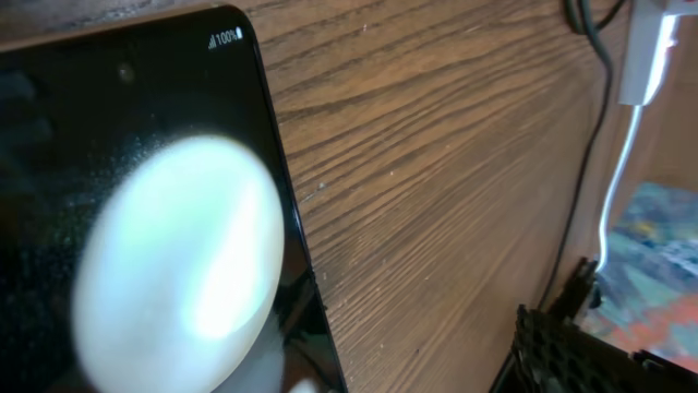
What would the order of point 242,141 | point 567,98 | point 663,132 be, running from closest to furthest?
1. point 242,141
2. point 567,98
3. point 663,132

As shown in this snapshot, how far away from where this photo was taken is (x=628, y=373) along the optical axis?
6.1 centimetres

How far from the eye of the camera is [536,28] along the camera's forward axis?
198 mm

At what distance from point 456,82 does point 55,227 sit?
0.150m

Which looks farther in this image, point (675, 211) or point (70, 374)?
point (675, 211)

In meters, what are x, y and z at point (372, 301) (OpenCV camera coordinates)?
(0.010, 0.048, 0.162)

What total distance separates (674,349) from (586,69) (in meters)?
1.016

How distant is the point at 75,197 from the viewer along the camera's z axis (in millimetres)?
63

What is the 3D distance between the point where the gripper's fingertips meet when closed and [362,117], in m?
0.068

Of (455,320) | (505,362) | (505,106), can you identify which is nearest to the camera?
(505,106)

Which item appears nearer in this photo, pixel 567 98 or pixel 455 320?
pixel 455 320

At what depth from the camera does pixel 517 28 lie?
0.600 ft

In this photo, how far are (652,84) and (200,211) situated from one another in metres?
0.467

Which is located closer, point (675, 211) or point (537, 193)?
point (537, 193)

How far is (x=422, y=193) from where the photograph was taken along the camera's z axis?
0.165 meters

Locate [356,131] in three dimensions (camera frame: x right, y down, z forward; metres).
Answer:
(0.002, -0.023, 0.124)

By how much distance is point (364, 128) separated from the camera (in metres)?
0.127

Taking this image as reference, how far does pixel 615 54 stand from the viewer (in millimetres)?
325

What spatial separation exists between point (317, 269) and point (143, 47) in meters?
0.089

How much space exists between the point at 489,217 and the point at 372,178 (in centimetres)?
12.4

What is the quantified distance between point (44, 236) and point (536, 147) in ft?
0.881

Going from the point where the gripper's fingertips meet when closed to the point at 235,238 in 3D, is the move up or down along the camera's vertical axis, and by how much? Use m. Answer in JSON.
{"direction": "up", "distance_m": 0.023}

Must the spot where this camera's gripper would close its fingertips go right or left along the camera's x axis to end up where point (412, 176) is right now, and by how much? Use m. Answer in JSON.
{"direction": "right", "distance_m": 0.028}

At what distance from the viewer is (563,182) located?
325 mm

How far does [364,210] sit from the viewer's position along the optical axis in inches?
5.50

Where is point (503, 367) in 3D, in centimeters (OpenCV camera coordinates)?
(16.2, 17.9, 37.1)

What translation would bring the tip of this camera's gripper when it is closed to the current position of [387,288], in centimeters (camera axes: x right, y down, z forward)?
(1.9, 1.0, 7.3)
